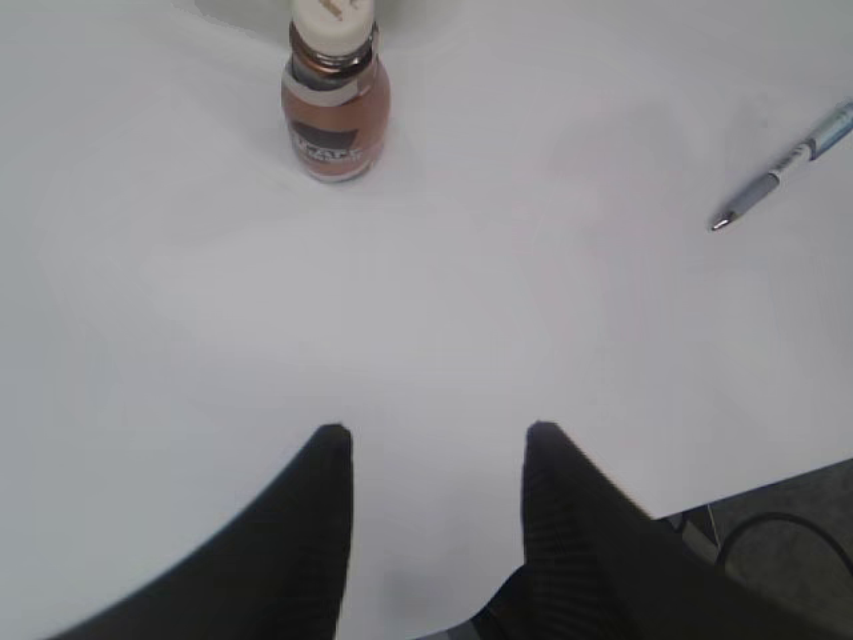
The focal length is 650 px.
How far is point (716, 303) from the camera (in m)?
0.438
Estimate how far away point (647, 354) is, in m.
0.430
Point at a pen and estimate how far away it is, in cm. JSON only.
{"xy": [836, 126], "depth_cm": 45.9}
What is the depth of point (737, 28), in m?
0.459
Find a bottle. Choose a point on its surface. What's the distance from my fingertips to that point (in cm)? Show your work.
Where the fingertips would meet: at (439, 471), depth ~ 12.0 cm
Bottle: at (336, 87), depth ~ 29.5 cm
Forward = object depth - fingertip depth = 29.5 - 12.0 = 17.5 cm
Right of the fingertips ~ -4.3 cm
Down from the fingertips ~ -12.7 cm
Straight-line distance = sqrt(forward**2 + right**2 + down**2) = sqrt(17.5**2 + (-4.3)**2 + (-12.7)**2) = 22.0 cm
